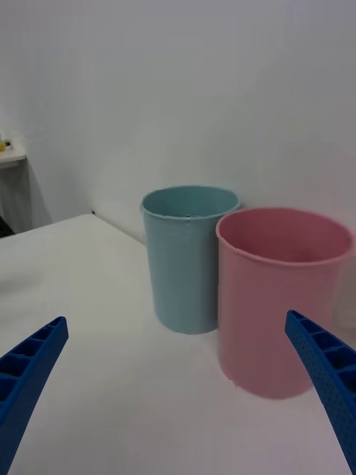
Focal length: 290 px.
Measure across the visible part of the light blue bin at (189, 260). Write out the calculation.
Actual span ≈ 26.2 cm
Opposite edges: (166, 326), (194, 186)
Apparent span = √((194 - 166)² + (326 - 186)²) = 143 px
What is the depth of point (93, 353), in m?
0.480
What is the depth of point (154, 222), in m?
0.434
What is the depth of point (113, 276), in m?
0.684
